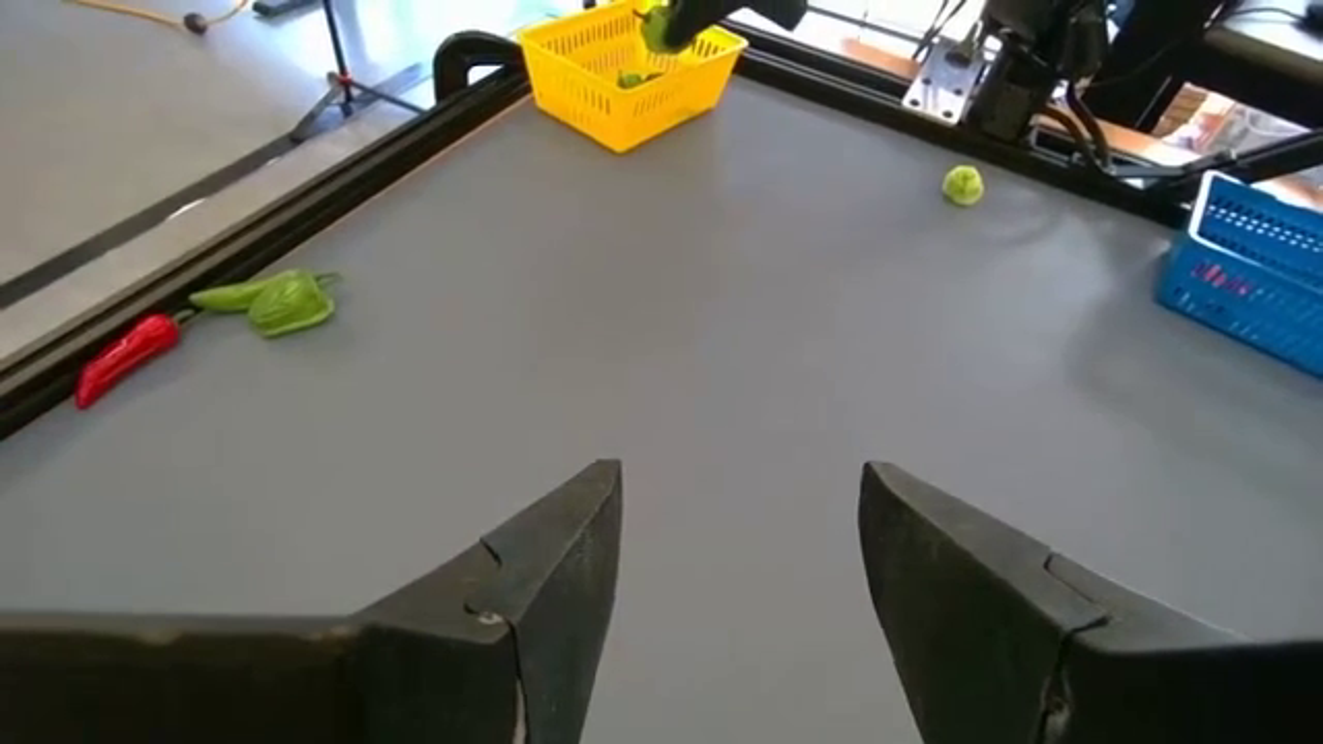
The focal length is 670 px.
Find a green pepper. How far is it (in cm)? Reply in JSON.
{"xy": [292, 306], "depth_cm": 33.7}
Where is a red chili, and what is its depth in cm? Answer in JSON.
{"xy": [149, 339], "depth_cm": 31.6}
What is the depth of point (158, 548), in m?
0.264
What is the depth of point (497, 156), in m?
0.473
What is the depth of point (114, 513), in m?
0.271
